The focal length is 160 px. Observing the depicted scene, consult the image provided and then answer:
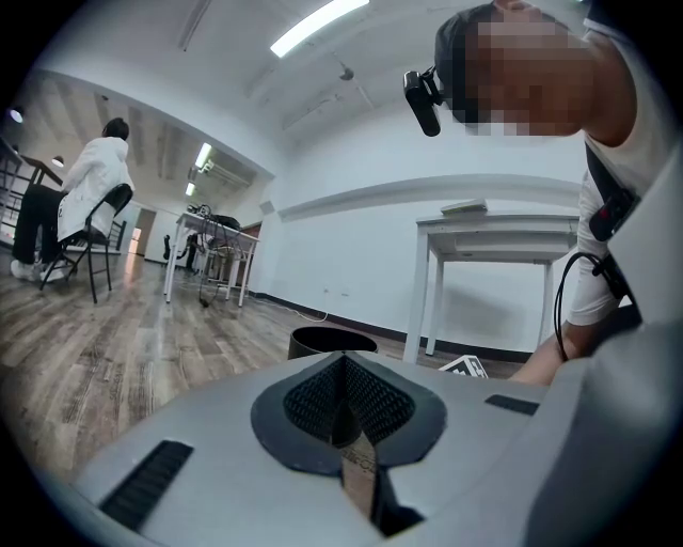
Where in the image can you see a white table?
[502,231]

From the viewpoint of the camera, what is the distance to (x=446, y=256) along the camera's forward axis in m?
0.991

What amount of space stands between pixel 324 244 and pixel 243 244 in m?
0.978

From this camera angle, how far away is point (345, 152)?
1920 mm

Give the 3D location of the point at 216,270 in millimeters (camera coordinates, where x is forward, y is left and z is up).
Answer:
(3493, 3172, 36)

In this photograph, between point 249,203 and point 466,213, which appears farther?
point 249,203

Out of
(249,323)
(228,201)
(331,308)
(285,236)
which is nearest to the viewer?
(249,323)

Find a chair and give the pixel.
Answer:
(115, 200)

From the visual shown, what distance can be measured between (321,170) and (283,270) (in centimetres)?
161.0

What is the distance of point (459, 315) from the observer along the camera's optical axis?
42.40 inches

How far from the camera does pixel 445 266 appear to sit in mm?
1206

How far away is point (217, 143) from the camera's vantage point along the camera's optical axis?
5.503ft

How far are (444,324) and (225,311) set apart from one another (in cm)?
187.6

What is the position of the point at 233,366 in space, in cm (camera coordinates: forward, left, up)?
(50.9, 42.4, -37.2)

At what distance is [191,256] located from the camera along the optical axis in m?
4.601

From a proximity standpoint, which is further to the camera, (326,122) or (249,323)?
(326,122)

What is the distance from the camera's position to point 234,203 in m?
4.322

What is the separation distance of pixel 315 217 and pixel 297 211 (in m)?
0.440

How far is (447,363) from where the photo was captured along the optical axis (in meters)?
0.835
